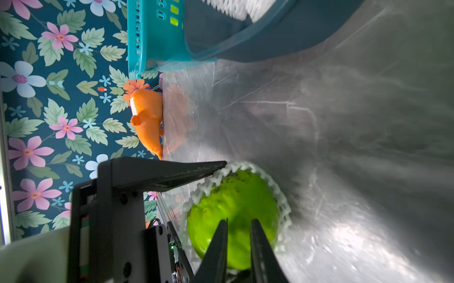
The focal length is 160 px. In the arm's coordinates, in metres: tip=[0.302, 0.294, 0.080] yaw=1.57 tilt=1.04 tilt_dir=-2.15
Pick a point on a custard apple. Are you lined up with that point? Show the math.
Custard apple: pixel (235, 203)
Spot straight below the gripper: (303, 203)
Gap right in the picture ~ -0.016 m
Gap up in the picture ~ 0.007 m
Picture right, in the arm's axes = (cos(yaw), sin(yaw)) = (cos(1.57), sin(1.57)) = (0.001, 1.000)
Picture up, in the arm's axes = (-sin(yaw), cos(yaw)) = (-1.000, 0.001)
Move = gap right * picture right + gap up * picture up = -0.016 * (0.001, 1.000) + 0.007 * (-1.000, 0.001) = (-0.007, -0.016) m
New position = tip + move = (0.302, 0.294) + (-0.007, -0.016) = (0.295, 0.278) m
Distance to move = sqrt((-0.007)**2 + (-0.016)**2) = 0.017 m
Lined up (within 0.02 m)? 0.017 < 0.02, so yes
